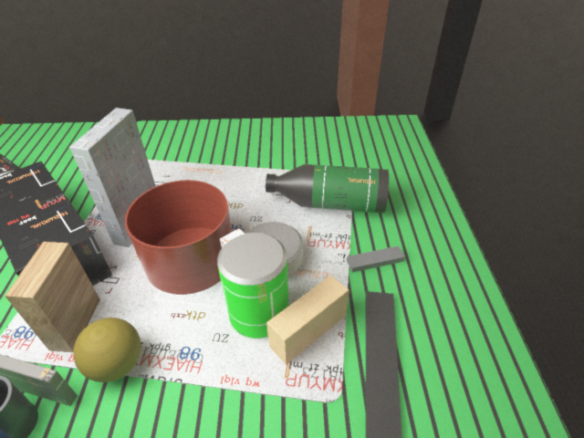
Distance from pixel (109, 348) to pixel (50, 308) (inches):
3.1
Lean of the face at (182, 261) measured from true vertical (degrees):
1
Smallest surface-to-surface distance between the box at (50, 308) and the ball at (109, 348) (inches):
0.9
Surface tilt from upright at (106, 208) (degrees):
0
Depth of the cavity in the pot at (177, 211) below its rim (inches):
3.5
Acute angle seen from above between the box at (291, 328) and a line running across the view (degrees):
41
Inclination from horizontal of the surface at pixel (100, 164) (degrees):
90
